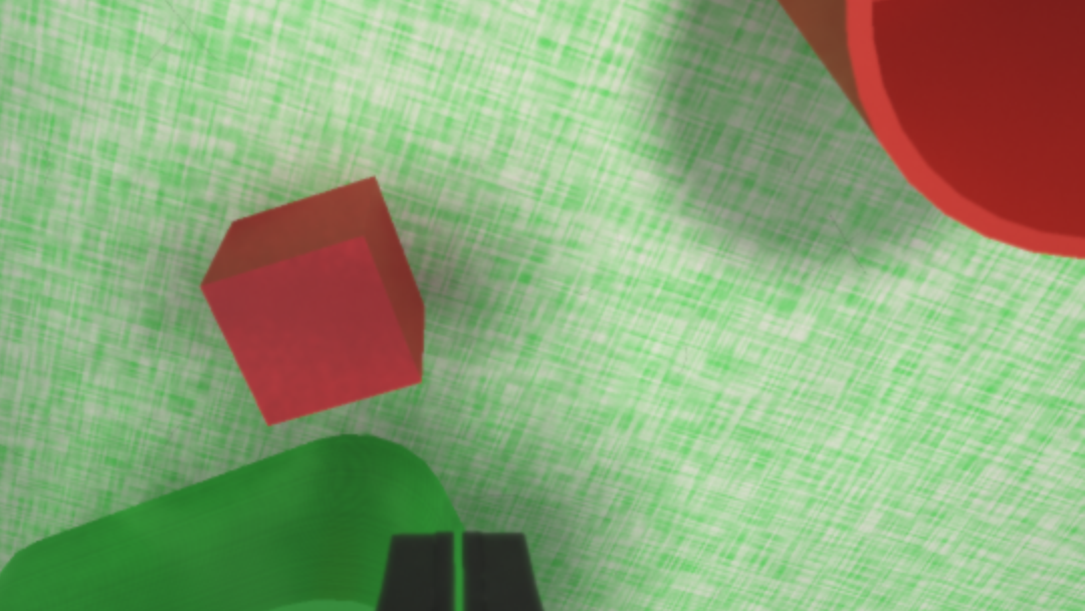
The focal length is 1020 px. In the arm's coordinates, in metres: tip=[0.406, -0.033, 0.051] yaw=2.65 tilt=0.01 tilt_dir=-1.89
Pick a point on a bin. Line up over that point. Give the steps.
Bin: at (175, 605)
Spot straight below the gripper: (452, 125)
Error right in the picture ≈ -0.066 m
Error up in the picture ≈ -0.098 m
Picture right, in the arm's axes = (cos(yaw), sin(yaw)) = (cos(2.65), sin(2.65)) = (-0.882, 0.472)
Picture up, in the arm's axes = (-sin(yaw), cos(yaw)) = (-0.472, -0.882)
Move = error right × picture right + error up × picture up = -0.066 × (-0.882, 0.472) + (-0.098) × (-0.472, -0.882) = (0.104, 0.055) m
Goal = tip + move = (0.406, -0.033) + (0.104, 0.055) = (0.510, 0.022) m
Distance to move = √(0.104² + 0.055²) = 0.118 m
Lined up already (within 0.02 m)? 0.118 ≥ 0.02, so no
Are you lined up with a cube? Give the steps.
Cube: at (318, 302)
Spot straight below the gripper: (452, 125)
Error right in the picture ≈ -0.029 m
Error up in the picture ≈ -0.027 m
Picture right, in the arm's axes = (cos(yaw), sin(yaw)) = (cos(2.65), sin(2.65)) = (-0.882, 0.472)
Picture up, in the arm's axes = (-sin(yaw), cos(yaw)) = (-0.472, -0.882)
Move = error right × picture right + error up × picture up = -0.029 × (-0.882, 0.472) + (-0.027) × (-0.472, -0.882) = (0.038, 0.010) m
Goal = tip + move = (0.406, -0.033) + (0.038, 0.010) = (0.444, -0.023) m
Distance to move = √(0.038² + 0.010²) = 0.039 m
Lined up (within 0.02 m)? 0.039 ≥ 0.02, so no
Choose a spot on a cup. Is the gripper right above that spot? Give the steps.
Cup: at (941, 11)
Spot straight below the gripper: (452, 125)
Error right in the picture ≈ 0.100 m
Error up in the picture ≈ 0.027 m
Picture right, in the arm's axes = (cos(yaw), sin(yaw)) = (cos(2.65), sin(2.65)) = (-0.882, 0.472)
Picture up, in the arm's axes = (-sin(yaw), cos(yaw)) = (-0.472, -0.882)
Move = error right × picture right + error up × picture up = 0.100 × (-0.882, 0.472) + 0.027 × (-0.472, -0.882) = (-0.101, 0.023) m
Goal = tip + move = (0.406, -0.033) + (-0.101, 0.023) = (0.305, -0.010) m
Distance to move = √((-0.101)² + 0.023²) = 0.104 m
Lined up (within 0.02 m)? 0.104 ≥ 0.02, so no
